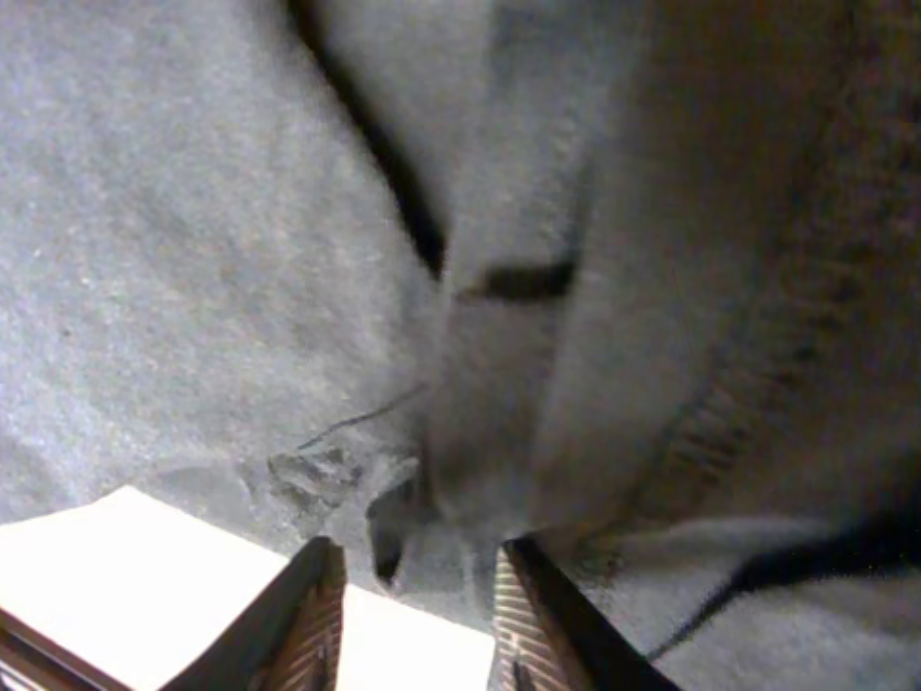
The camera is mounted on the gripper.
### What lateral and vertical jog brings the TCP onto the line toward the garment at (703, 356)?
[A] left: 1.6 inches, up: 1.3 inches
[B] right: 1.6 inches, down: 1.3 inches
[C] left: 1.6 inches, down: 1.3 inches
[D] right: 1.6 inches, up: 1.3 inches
[D] right: 1.6 inches, up: 1.3 inches

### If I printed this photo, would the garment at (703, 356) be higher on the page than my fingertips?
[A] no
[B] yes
[B] yes

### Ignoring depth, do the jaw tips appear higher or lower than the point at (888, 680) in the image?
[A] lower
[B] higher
[B] higher

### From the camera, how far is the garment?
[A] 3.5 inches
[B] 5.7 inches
[A] 3.5 inches

